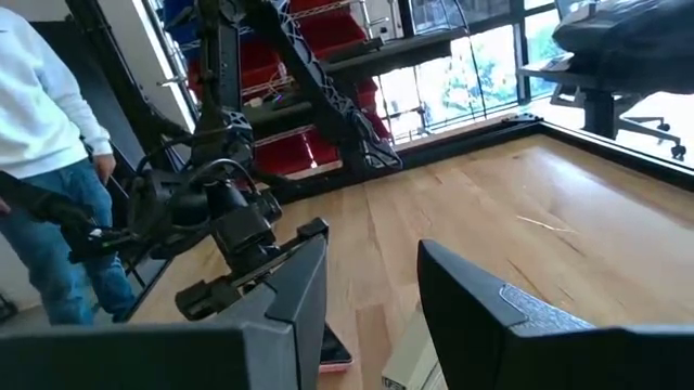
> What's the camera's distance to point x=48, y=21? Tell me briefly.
Somewhere near 250 centimetres.
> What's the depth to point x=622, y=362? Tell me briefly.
The depth is 4 centimetres.
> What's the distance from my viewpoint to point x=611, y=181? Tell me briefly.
The camera is 47 centimetres from point x=611, y=181.
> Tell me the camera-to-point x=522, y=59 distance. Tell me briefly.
344 centimetres or so.
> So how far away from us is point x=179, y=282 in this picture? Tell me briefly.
Roughly 55 centimetres from the viewpoint.
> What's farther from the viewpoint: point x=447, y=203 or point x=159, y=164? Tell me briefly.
Point x=159, y=164 is farther.
